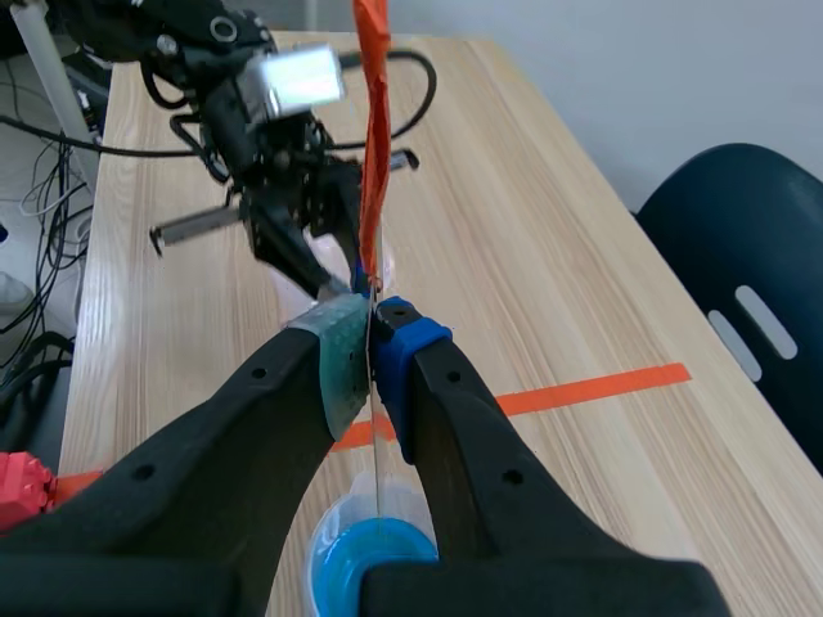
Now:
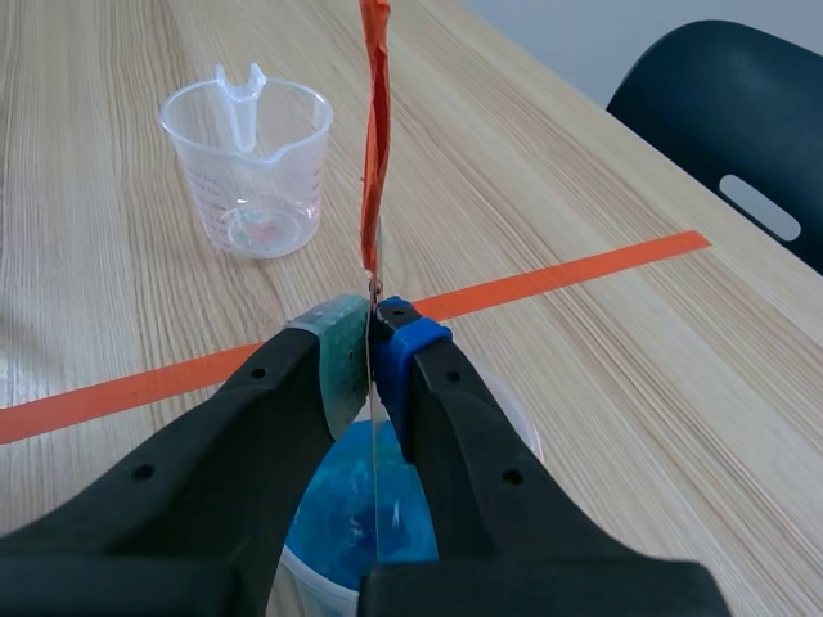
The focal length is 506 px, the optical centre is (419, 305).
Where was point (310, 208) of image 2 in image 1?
hidden
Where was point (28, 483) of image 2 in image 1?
hidden
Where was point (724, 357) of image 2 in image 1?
[669, 489]
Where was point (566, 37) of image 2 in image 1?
[627, 106]
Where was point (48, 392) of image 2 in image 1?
hidden
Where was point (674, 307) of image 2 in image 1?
[641, 437]
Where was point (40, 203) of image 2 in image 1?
[167, 283]
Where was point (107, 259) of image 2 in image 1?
[213, 341]
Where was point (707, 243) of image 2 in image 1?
[688, 377]
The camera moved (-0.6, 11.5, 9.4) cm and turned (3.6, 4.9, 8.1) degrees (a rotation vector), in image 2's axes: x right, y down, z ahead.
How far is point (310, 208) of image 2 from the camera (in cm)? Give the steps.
Match in image 1: hidden, so can't triangulate
Depth ≈ 31.9 cm
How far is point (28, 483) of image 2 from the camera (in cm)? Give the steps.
Match in image 1: hidden, so can't triangulate
Depth ≈ 22.4 cm
